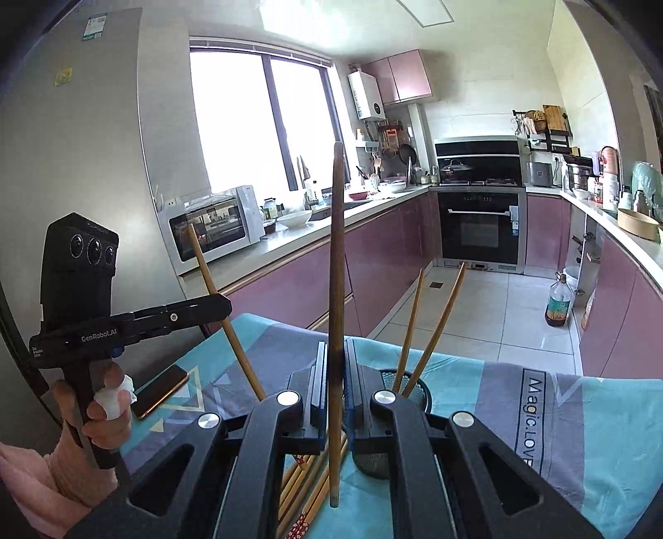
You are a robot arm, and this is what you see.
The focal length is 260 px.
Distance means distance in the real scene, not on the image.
Euclidean distance the spot at (510, 266) to the spot at (313, 501) = 2.4 meters
the spot at (355, 200) z-depth = 1.8 meters
range to the spot at (357, 156) = 2.1 meters
distance camera to the spot at (382, 333) = 1.6 meters
distance from camera to the spot at (494, 273) = 2.0 meters
est. distance the spot at (355, 200) to the spot at (357, 156) = 0.6 meters
shallower of the spot at (313, 501) and the spot at (149, 302) = the spot at (313, 501)
